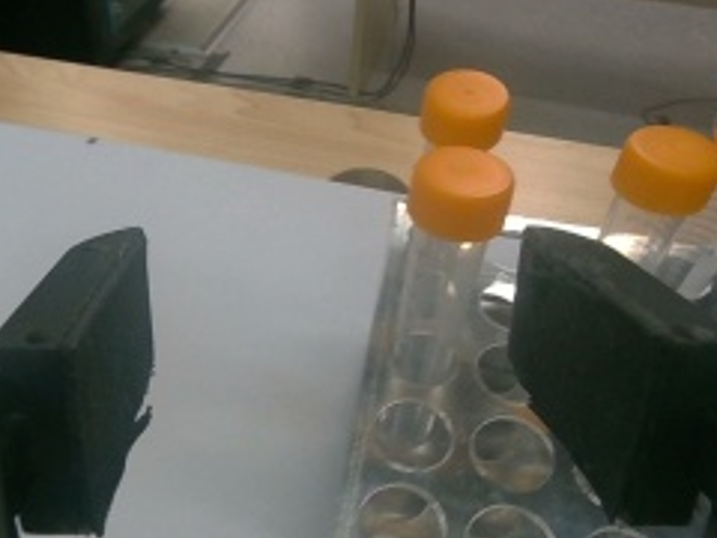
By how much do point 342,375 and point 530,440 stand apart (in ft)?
0.347

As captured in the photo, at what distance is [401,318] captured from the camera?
0.180 metres

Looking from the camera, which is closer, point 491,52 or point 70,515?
point 70,515

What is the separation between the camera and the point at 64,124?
39.3 cm

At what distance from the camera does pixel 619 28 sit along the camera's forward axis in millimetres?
2029

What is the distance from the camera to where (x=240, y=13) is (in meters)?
1.935

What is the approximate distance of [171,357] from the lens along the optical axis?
0.255m

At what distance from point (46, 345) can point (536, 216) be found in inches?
12.75

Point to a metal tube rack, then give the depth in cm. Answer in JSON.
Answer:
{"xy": [461, 518], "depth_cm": 14.7}

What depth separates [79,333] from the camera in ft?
0.226

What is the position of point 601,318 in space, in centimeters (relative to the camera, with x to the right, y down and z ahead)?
(3.0, 0.6, 8.4)

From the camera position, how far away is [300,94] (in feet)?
5.405

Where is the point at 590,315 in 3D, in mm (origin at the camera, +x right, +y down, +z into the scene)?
(29, 6, 86)

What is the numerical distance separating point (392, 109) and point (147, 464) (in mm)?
1486

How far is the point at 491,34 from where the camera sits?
1.953m

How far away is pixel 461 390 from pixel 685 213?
0.066 m

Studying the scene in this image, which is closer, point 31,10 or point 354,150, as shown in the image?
point 354,150

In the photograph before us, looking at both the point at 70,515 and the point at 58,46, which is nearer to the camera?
the point at 70,515
